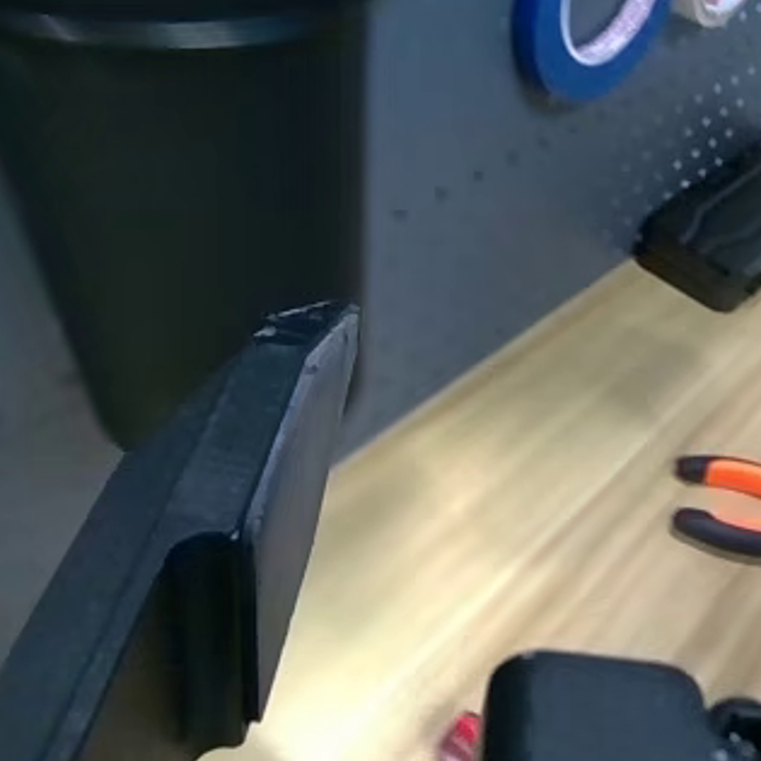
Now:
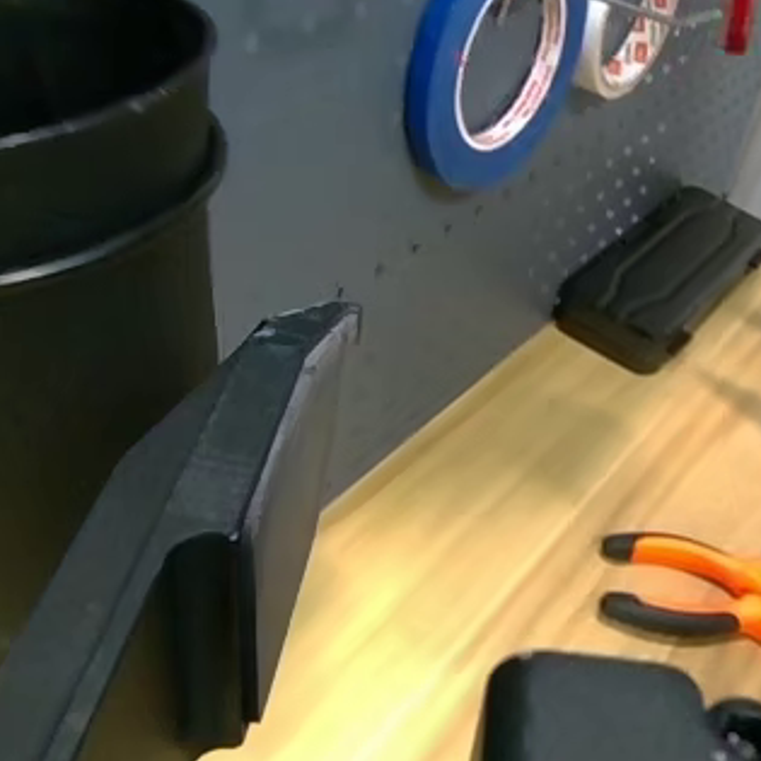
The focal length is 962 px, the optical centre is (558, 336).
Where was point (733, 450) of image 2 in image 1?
out of view
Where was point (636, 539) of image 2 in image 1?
[710, 462]
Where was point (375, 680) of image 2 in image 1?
[455, 572]
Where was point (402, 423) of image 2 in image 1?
[487, 337]
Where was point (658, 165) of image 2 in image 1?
[745, 108]
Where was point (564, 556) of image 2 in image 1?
[637, 475]
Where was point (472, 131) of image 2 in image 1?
[575, 43]
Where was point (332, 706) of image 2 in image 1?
[413, 593]
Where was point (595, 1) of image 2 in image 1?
out of view
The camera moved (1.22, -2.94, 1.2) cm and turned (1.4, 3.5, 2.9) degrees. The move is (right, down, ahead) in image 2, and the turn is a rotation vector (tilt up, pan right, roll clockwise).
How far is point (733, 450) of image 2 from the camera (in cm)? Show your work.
Same point in image 1: out of view, so can't triangulate
Estimated depth ≈ 58.1 cm
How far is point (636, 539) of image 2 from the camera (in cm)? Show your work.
Same point in image 1: (710, 462)
Lens distortion: small
Without the rotation = (710, 462) rotated by (-1.4, -3.5, -2.9) degrees = (657, 479)
Shift in y = 479 - 539 = -60 px
Pixels from centre = 479 - 336 = 143 px
Depth = (focal length × move down - pixels from centre × move ahead) / shift = (962 × (-2.94) - 143 × 1.2) / (-60) = (-2828.28 - 171.6) / (-60) = -2999.88 / (-60) = 50.0 cm
